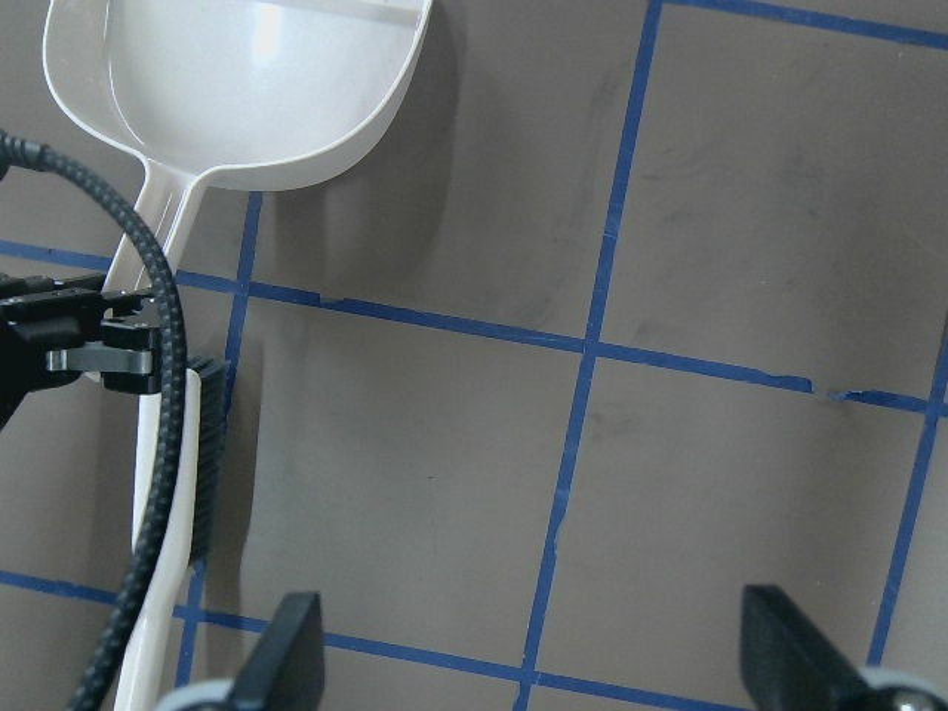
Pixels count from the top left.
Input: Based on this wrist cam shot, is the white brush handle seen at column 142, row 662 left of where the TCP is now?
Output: yep
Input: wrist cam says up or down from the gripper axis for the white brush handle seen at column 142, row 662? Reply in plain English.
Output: Nudge it down.
